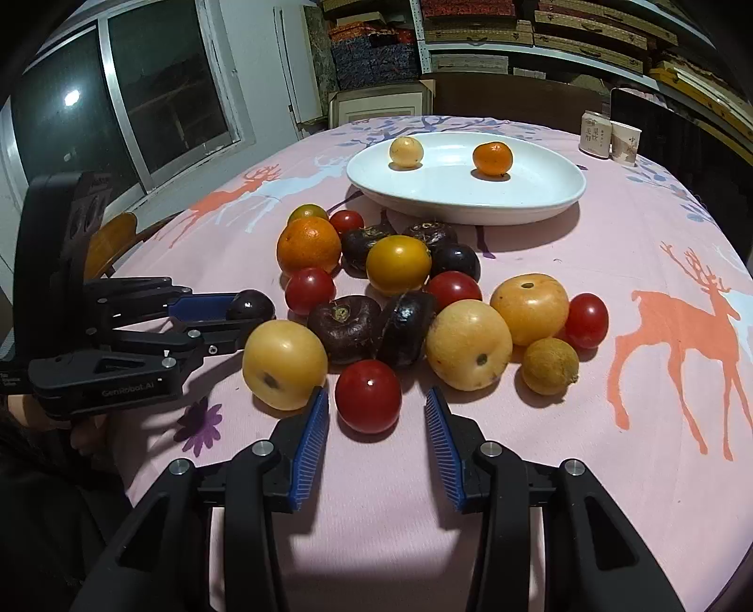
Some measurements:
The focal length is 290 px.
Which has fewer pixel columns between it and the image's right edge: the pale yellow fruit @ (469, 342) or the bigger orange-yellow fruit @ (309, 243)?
the pale yellow fruit

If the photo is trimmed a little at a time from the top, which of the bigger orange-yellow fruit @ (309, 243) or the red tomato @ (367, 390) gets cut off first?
the bigger orange-yellow fruit

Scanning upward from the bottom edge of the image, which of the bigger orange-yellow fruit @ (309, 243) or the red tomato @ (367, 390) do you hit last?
the bigger orange-yellow fruit

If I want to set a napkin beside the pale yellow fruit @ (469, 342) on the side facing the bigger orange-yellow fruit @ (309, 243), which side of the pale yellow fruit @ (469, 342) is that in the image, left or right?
left

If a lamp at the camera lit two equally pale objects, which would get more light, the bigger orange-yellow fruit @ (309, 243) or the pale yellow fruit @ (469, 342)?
the pale yellow fruit

